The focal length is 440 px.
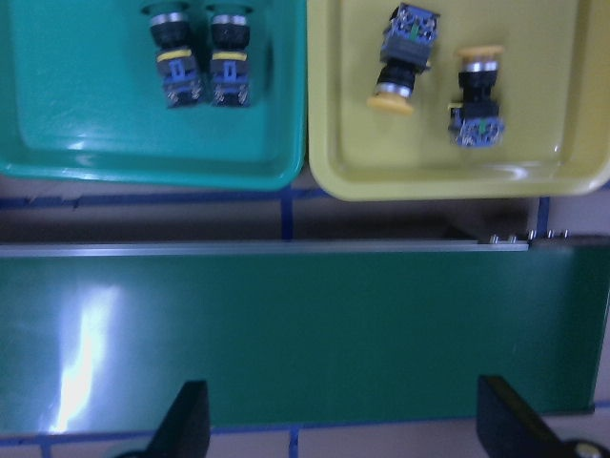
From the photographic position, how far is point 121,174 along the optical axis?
1.140 feet

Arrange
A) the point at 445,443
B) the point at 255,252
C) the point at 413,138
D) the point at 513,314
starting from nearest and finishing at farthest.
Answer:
the point at 255,252
the point at 513,314
the point at 413,138
the point at 445,443

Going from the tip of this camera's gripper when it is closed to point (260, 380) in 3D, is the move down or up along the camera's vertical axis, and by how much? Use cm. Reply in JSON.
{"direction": "down", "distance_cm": 6.2}

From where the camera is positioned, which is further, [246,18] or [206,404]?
[246,18]

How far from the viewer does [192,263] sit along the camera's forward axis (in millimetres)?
324

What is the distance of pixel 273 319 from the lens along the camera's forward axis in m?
0.339

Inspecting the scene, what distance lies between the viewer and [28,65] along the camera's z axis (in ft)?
1.138

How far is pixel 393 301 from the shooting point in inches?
13.46

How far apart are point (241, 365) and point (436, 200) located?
219 mm

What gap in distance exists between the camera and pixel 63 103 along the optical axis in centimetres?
35.6

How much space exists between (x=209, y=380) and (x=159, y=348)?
0.046 metres

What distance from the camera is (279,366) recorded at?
1.143 ft

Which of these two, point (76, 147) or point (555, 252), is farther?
point (76, 147)

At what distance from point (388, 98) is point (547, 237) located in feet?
0.537

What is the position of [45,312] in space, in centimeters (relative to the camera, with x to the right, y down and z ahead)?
(-19.3, 6.1, 32.6)

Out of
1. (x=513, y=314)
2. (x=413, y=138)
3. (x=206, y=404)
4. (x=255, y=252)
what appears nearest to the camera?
(x=206, y=404)

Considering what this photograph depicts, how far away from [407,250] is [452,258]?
0.035 m

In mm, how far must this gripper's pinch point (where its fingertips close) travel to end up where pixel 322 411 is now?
219

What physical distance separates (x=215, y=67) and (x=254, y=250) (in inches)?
5.40

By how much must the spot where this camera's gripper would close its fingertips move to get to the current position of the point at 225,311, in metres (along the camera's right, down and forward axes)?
(-0.073, 0.005, 0.174)

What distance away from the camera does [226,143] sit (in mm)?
372

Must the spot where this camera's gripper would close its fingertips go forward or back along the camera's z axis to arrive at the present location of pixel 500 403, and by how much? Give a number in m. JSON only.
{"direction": "back", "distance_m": 0.033}

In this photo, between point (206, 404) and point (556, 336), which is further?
point (556, 336)

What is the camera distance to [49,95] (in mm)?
353

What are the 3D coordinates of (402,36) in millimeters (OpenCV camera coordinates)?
(72, -145, 335)

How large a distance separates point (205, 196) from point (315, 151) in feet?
0.343

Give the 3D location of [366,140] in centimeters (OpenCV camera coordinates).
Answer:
(5.1, -7.6, 38.0)
